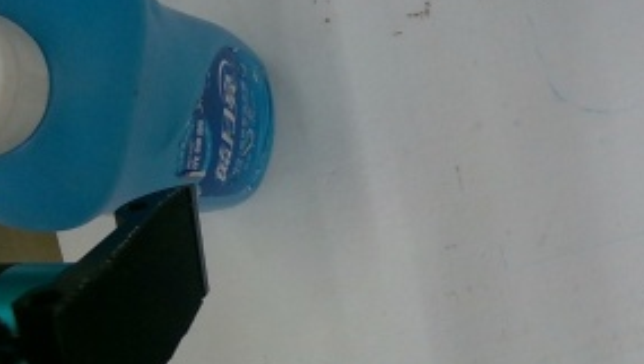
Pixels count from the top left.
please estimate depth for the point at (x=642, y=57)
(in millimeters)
259

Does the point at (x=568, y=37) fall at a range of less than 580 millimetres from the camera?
Yes

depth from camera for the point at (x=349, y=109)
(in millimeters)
282

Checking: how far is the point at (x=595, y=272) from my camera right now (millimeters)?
268

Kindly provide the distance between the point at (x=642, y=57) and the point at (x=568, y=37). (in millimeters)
44

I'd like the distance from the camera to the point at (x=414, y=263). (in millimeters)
280

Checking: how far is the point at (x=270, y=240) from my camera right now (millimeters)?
291

